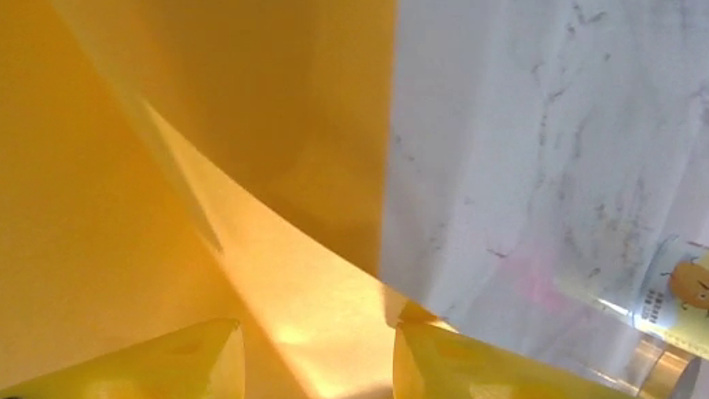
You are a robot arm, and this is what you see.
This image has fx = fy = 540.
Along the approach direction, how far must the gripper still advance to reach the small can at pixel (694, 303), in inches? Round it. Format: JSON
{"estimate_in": 8}
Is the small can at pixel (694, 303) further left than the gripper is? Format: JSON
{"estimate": false}
